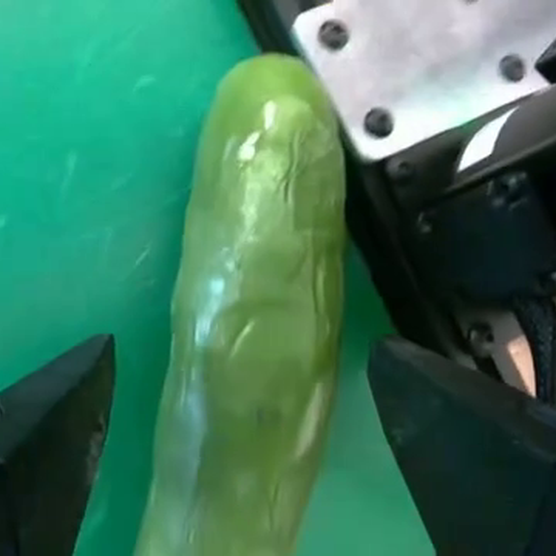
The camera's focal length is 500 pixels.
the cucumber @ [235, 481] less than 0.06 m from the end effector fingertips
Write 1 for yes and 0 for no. 1
